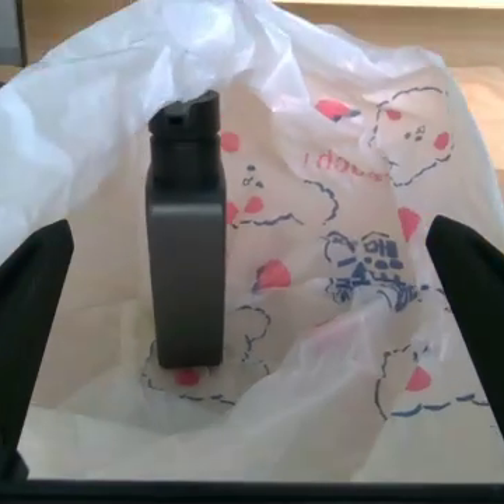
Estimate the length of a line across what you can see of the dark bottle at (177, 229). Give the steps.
Real size ≈ 3.3 cm
Endpoints: (147, 229), (224, 229)
Size in pixels = 224 - 147 = 77 px
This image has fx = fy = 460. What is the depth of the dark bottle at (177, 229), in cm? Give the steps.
Distance = focal length × real size / size in pixels = 460 × 3.3 / 77 = 19.7 cm
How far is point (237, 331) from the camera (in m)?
0.26
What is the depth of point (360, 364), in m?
0.21
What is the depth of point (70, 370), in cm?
22.8
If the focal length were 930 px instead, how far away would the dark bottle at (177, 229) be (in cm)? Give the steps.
Distance = focal length × real size / size in pixels = 930 × 3.3 / 77 = 39.9 cm
